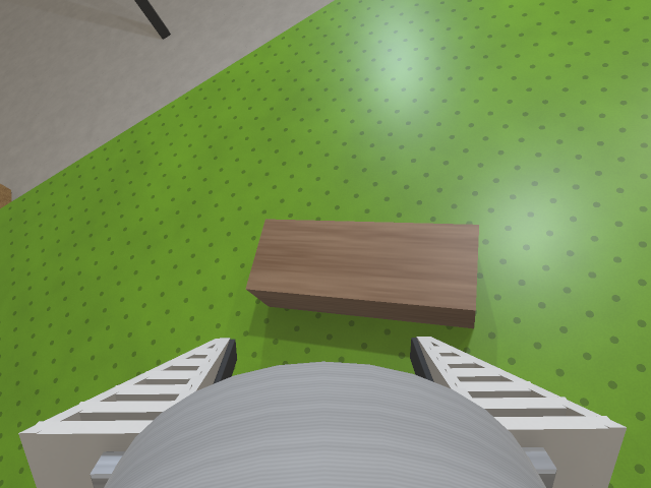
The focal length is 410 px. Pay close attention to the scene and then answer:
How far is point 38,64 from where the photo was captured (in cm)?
228.9

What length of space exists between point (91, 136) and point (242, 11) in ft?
2.975

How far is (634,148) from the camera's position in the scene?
0.215 meters

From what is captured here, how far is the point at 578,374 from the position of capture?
0.583 feet

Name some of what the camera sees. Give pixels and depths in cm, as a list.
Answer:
- block (369,269): 19.6 cm

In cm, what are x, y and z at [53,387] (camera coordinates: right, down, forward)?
(-17.0, 9.0, 25.5)

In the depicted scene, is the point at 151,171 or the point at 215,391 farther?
the point at 151,171

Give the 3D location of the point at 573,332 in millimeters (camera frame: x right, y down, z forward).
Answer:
(113, 41, 185)

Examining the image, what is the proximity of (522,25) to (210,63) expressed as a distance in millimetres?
1787

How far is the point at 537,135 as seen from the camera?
0.236 metres

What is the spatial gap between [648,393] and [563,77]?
18.2 cm

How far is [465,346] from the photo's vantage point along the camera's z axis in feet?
0.643

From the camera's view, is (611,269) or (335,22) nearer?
(611,269)

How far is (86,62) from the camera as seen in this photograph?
2137 millimetres

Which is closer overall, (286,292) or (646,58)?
(286,292)

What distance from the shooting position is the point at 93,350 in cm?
25.9

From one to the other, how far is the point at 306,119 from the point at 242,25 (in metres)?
1.852

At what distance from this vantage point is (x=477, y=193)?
0.755 feet
